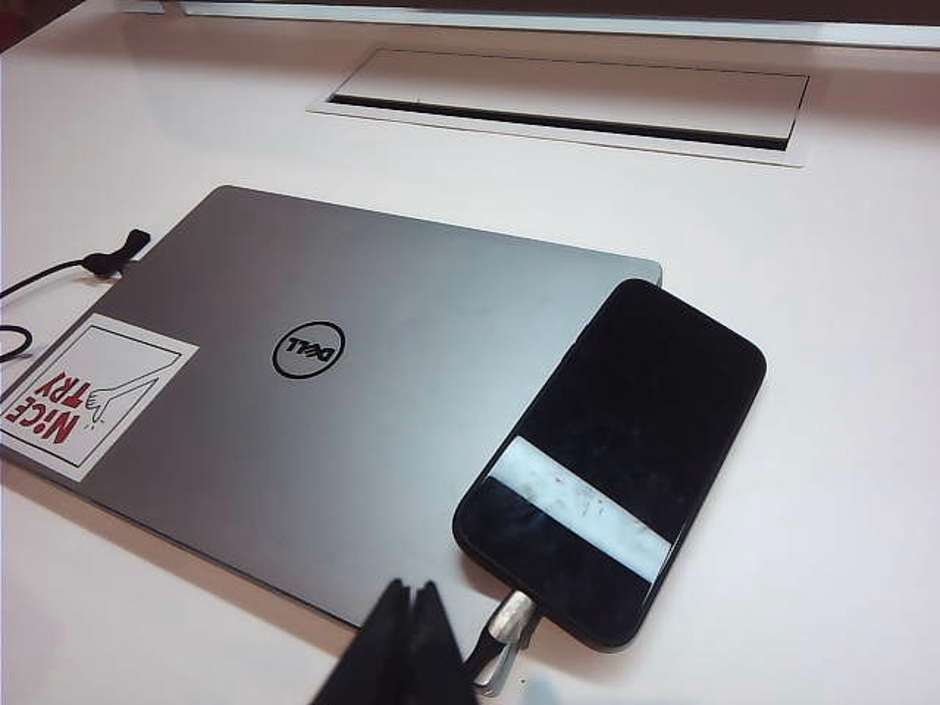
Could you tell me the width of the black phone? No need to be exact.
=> 8cm
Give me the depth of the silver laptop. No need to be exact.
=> 34cm
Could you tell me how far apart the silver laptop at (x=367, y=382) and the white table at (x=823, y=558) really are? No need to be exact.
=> 22cm
